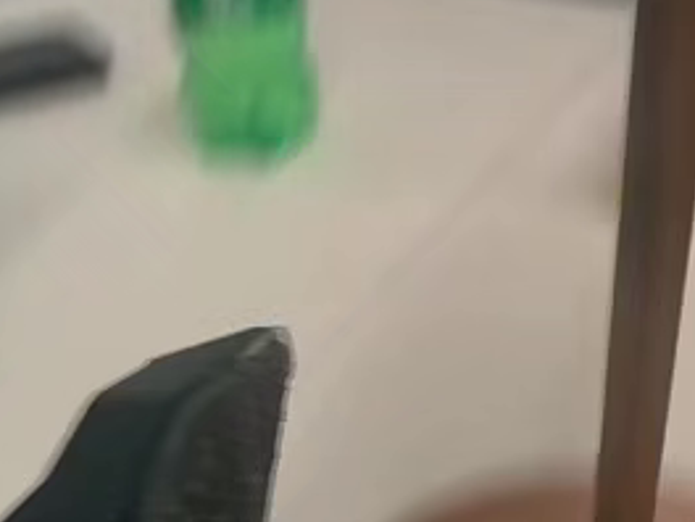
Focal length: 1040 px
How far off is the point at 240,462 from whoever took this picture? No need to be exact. roughly 9 cm
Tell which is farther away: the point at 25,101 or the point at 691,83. the point at 25,101
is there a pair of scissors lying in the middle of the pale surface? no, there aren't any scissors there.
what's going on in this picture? it's a blurry close-up of a pale surface with a dark gripper finger at the lower left, a brown upright bar on the right, and a green object that looks like the bottom of a bottle at the top.
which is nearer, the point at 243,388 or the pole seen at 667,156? the point at 243,388
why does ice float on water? ice is less dense than liquid water because water expands when it freezes.
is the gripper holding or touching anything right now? it doesn't look like it's holding anything, since there's just open space by the tip of the dark finger.
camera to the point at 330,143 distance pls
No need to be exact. roughly 52 cm
